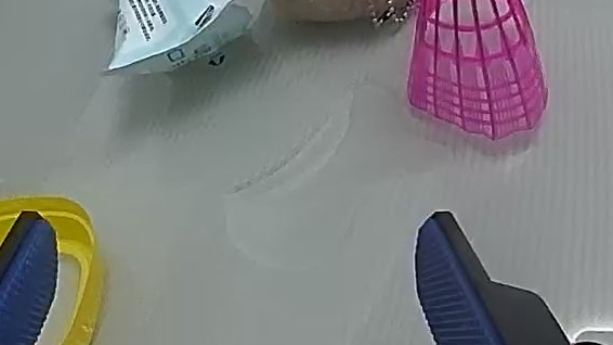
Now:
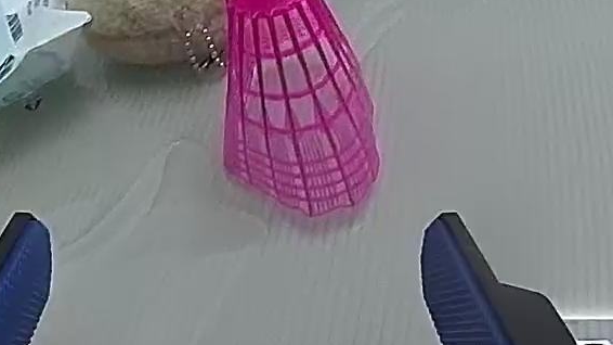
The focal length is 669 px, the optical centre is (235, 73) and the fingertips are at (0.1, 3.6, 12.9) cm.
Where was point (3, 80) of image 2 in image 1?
[200, 31]
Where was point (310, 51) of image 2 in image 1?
out of view
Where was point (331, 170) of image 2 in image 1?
[513, 95]
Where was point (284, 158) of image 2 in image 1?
[473, 85]
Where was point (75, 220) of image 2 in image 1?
[263, 159]
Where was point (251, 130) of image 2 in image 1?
[443, 61]
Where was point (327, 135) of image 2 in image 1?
[511, 62]
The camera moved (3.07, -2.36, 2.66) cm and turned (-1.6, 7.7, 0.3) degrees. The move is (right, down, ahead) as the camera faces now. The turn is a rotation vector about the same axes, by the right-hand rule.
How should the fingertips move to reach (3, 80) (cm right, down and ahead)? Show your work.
In image 1: (200, 31)
Lens distortion: too large to triangulate
Estimated depth ≈ 20.7 cm
Right of the camera ≈ -7.5 cm
Down from the camera ≈ 0.2 cm
From the fingertips = (right, down, depth) - fingertips = (-7.5, 0.2, 20.7) - (0.1, 3.6, 12.9) = (-7.6, -3.4, 7.8) cm
Is that point where the fingertips would close? no
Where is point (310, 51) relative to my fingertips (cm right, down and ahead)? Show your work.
In image 1: out of view, so can't triangulate
Estimated depth ≈ 16.3 cm
Right of the camera = (x - centre x) × depth / focal length = (310 - 235) × 16.3 / 669 = 1.8 cm
Down from the camera = (y - centre y) × depth / focal length = (51 - 73) × 16.3 / 669 = -0.5 cm
From the fingertips = (right, down, depth) - fingertips = (1.8, -0.5, 16.3) - (0.1, 3.6, 12.9) = (1.7, -4.1, 3.4) cm
Is that point where the fingertips would close? no
